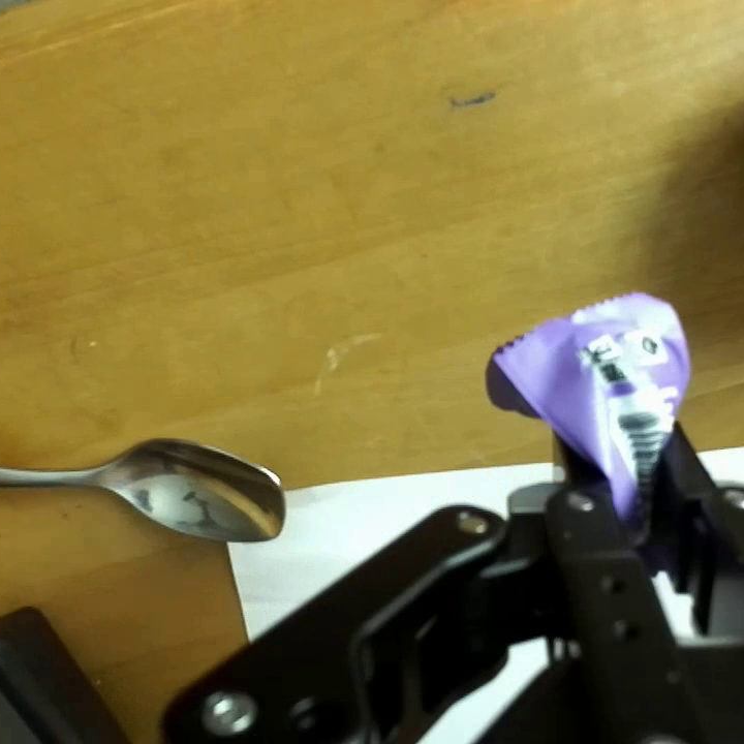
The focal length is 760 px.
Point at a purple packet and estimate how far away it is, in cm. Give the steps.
Pixel: (592, 373)
Endpoints: (566, 443), (680, 324)
Apparent size = sqrt((680 - 566)**2 + (443 - 324)**2) = 165 px
Real size ~ 3.3 cm
Distance = focal length * real size / apparent size = 760 * 3.3 / 165 = 15.2 cm
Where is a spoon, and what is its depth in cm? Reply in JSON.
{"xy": [197, 489], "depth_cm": 26.6}
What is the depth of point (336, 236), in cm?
25.5
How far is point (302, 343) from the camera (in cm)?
26.8
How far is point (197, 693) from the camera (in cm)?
8.6
